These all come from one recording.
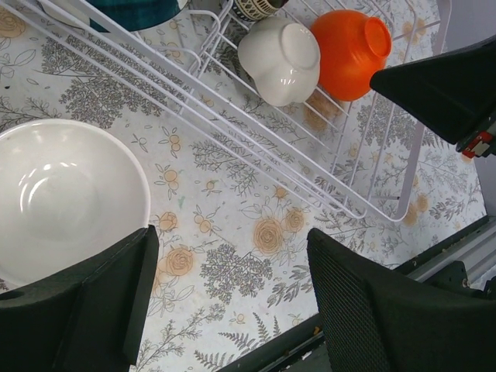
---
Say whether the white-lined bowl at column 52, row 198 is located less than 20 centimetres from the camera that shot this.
No.
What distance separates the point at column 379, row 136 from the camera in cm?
~49.5 centimetres.
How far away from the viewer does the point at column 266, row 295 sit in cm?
~36.2 centimetres.
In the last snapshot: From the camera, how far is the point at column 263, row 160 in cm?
~37.2 centimetres.
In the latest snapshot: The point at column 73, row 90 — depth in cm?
~28.3 centimetres.
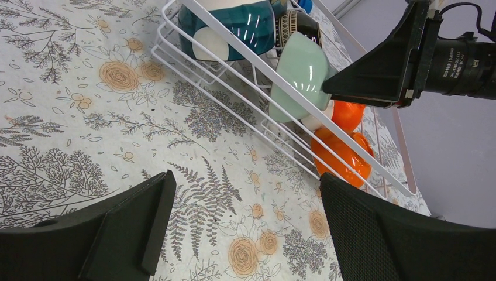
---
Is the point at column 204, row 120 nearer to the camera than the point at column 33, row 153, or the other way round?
The point at column 33, row 153.
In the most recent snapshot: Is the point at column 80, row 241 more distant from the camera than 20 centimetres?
No.
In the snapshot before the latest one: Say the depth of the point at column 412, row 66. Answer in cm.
~25.1 centimetres.
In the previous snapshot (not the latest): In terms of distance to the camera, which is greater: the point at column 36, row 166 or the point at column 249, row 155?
The point at column 249, row 155.
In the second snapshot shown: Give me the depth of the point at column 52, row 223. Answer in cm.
~7.3 centimetres.
